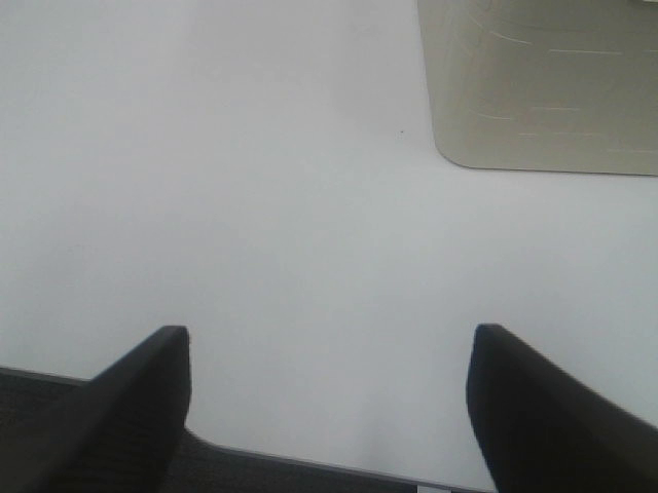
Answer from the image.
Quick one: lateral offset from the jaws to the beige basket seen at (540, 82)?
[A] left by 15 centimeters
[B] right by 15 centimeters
[B]
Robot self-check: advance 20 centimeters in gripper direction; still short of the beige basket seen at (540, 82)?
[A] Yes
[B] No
[A]
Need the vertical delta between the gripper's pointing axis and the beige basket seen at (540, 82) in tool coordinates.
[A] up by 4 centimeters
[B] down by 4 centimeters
[A]
